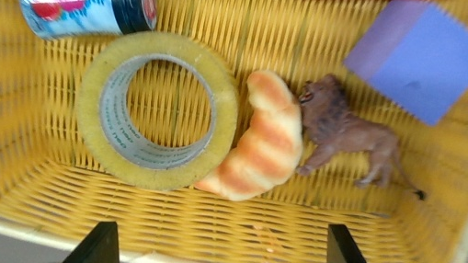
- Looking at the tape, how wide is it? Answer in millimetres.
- Approx. 110 mm
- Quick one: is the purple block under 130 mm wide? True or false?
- True
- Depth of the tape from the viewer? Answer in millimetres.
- Approx. 257 mm
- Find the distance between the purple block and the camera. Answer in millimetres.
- Approx. 226 mm
